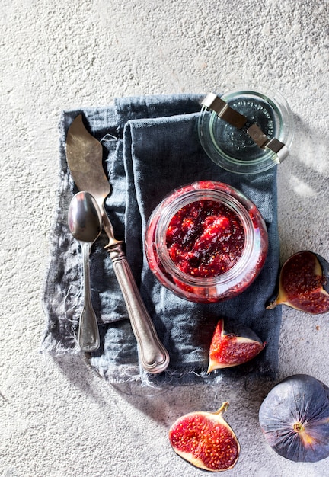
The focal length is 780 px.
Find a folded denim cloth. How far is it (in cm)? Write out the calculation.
Location: (135, 193)
Endpoints: (135, 99), (172, 382)
Apparent size = sqrt((172 - 135)**2 + (382 - 99)**2) = 285 px
Actual size ~ 22.2 cm
Distance = focal length * actual size / apparent size = 780 * 22.2 / 285 = 60.8 cm
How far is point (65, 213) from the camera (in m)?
0.625
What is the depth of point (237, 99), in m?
0.611
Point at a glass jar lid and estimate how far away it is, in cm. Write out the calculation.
Location: (246, 129)
Endpoints: (198, 126), (292, 132)
Apparent size = sqrt((292 - 198)**2 + (132 - 126)**2) = 94 px
Actual size ~ 7.3 cm
Distance = focal length * actual size / apparent size = 780 * 7.3 / 94 = 60.6 cm
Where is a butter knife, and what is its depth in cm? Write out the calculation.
Location: (100, 190)
Endpoints: (73, 121), (158, 372)
Apparent size = sqrt((158 - 73)**2 + (372 - 121)**2) = 265 px
Actual size ~ 20.5 cm
Distance = focal length * actual size / apparent size = 780 * 20.5 / 265 = 60.3 cm
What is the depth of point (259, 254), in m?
0.574
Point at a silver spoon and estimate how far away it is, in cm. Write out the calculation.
Location: (86, 238)
Endpoints: (83, 192), (89, 350)
Apparent size = sqrt((89 - 83)**2 + (350 - 192)**2) = 158 px
Actual size ~ 12.2 cm
Distance = focal length * actual size / apparent size = 780 * 12.2 / 158 = 60.2 cm
